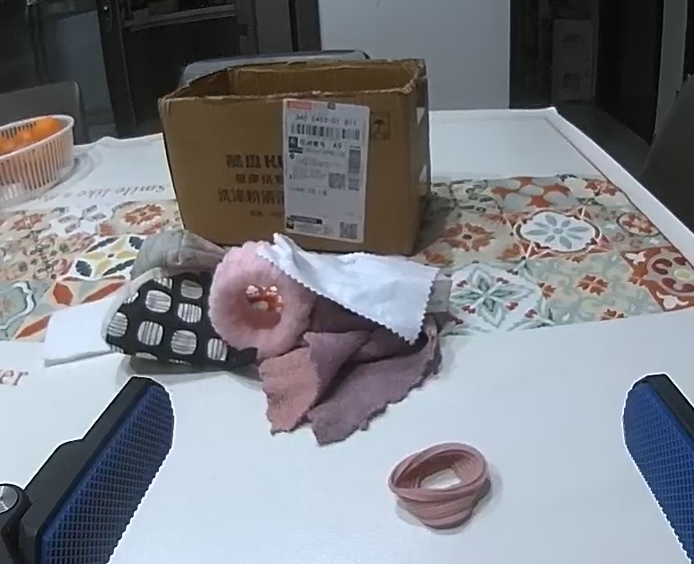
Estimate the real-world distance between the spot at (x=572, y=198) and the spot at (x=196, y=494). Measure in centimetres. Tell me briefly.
My estimate is 48.2 centimetres.

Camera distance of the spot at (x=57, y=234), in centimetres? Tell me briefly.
That's 60.1 centimetres.

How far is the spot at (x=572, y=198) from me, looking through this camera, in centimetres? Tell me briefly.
Estimated at 56.9 centimetres.

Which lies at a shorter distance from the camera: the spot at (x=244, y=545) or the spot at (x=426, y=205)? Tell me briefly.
I'd say the spot at (x=244, y=545).

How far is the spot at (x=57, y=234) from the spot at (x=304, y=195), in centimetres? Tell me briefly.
Best guess: 33.4 centimetres.

